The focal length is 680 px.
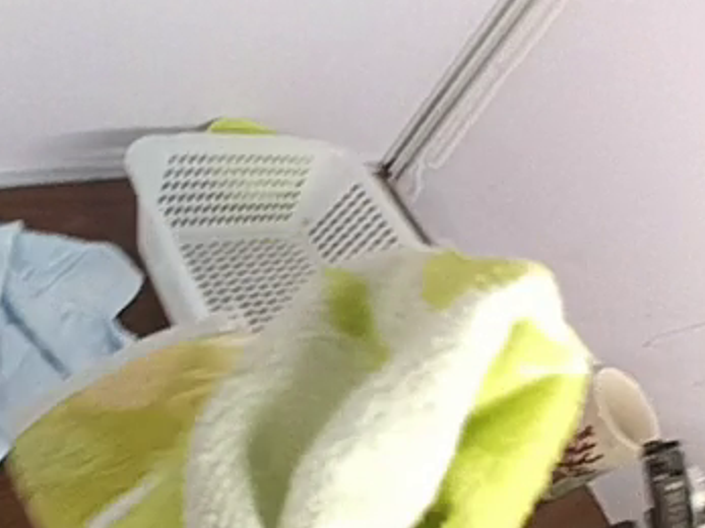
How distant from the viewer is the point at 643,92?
0.727 meters

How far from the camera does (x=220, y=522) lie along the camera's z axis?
7.8 centimetres

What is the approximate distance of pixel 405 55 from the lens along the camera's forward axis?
2.668 feet

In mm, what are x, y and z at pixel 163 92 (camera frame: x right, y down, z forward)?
(-186, -176, 658)

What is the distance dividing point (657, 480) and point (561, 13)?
0.639 m

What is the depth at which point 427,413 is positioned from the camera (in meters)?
0.086

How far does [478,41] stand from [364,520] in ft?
2.783

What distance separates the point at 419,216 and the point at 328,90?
10.57 inches

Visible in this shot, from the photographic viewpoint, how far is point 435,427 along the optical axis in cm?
8.7

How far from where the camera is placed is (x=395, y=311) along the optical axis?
0.100 meters

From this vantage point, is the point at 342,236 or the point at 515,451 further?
the point at 342,236

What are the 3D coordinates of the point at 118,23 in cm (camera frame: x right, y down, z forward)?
(-20.2, -22.0, 56.3)

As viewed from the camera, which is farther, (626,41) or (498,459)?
(626,41)

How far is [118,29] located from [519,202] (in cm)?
53.1

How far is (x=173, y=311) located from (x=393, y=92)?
1.446 ft

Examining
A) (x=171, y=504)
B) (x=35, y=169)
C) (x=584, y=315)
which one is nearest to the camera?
(x=171, y=504)

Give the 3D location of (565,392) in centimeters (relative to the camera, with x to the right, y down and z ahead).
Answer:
(3.4, 2.0, 10.3)

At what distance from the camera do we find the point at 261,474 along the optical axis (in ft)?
0.276

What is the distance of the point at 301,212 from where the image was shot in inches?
28.76

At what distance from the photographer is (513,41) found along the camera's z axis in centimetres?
83.5

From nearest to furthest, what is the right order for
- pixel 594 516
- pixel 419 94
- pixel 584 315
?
1. pixel 594 516
2. pixel 584 315
3. pixel 419 94

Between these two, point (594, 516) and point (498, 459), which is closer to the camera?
point (498, 459)

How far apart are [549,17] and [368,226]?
375 mm
